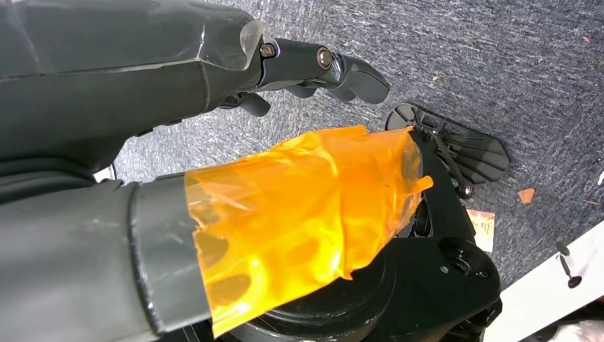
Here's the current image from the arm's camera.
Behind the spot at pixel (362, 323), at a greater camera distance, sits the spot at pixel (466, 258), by 0.127 m.
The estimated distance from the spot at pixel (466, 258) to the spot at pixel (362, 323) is 0.172 m.
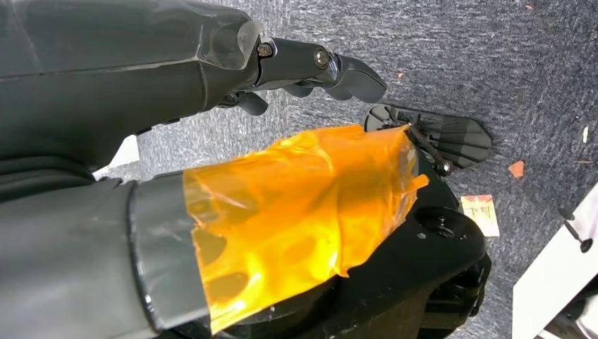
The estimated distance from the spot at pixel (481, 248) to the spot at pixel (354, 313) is 0.118 m.
